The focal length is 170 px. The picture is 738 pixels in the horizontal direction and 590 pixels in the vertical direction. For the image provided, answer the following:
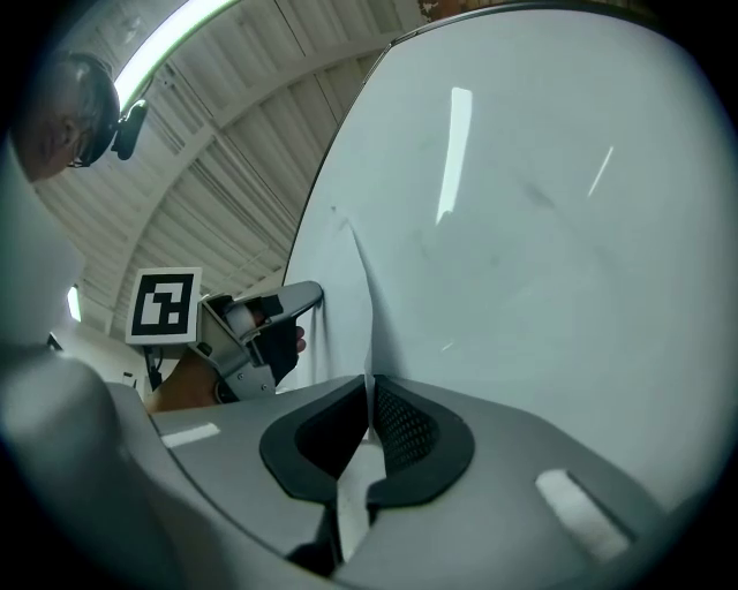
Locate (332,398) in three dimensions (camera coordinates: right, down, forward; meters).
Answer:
(-0.018, 0.053, 0.077)

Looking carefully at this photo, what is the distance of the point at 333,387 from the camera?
89 mm

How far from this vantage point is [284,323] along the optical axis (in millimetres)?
166

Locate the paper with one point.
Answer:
(349, 311)

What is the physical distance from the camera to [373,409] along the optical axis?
0.097 m

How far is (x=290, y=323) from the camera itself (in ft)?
0.561

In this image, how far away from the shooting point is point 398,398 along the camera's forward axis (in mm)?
77

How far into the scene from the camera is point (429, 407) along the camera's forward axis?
0.064m

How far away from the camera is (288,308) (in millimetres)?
169

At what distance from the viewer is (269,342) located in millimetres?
155
